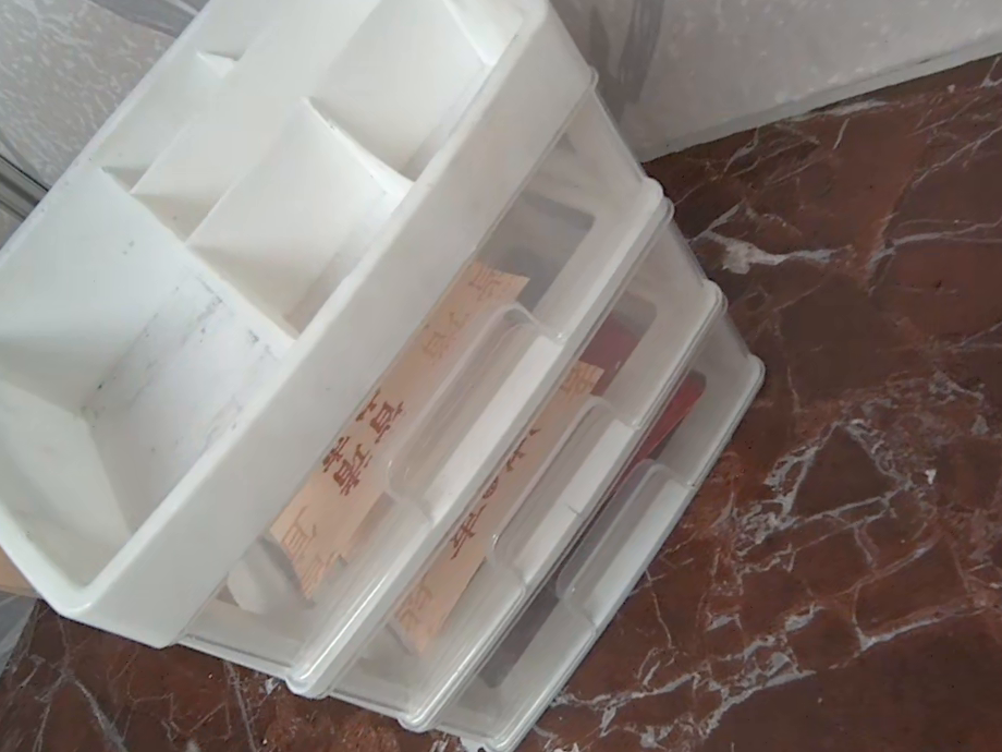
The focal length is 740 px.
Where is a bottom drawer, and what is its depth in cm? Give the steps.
Pixel: (502, 700)
Edges: (470, 743), (747, 349)
Size in pixels = sqrt((747 - 470)^2 + (743 - 349)^2) = 482 px
Real size ≈ 22.9 cm
Distance = focal length * real size / size in pixels = 740 * 22.9 / 482 = 35.2 cm
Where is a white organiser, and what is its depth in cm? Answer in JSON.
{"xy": [364, 141], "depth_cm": 27.7}
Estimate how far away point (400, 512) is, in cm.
27.4
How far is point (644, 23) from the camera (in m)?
0.491
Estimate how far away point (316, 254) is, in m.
0.284
